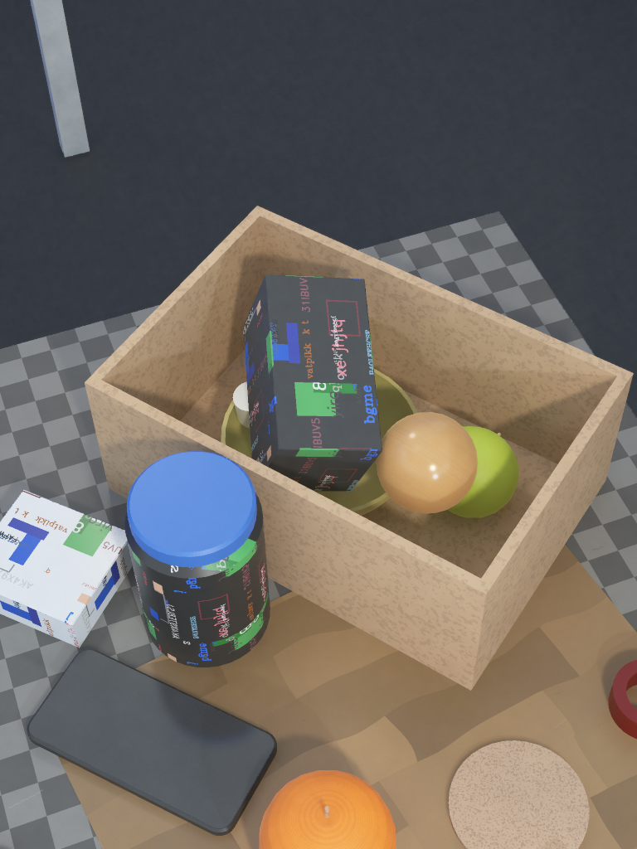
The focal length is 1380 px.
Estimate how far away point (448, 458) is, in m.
0.876
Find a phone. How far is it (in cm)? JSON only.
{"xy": [153, 741], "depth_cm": 86.8}
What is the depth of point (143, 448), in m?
0.923
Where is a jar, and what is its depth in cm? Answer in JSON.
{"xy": [199, 558], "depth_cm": 80.6}
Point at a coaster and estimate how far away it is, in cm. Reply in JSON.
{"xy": [517, 799], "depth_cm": 84.6}
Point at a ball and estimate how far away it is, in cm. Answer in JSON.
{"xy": [427, 463], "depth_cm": 87.4}
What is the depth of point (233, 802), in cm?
84.2
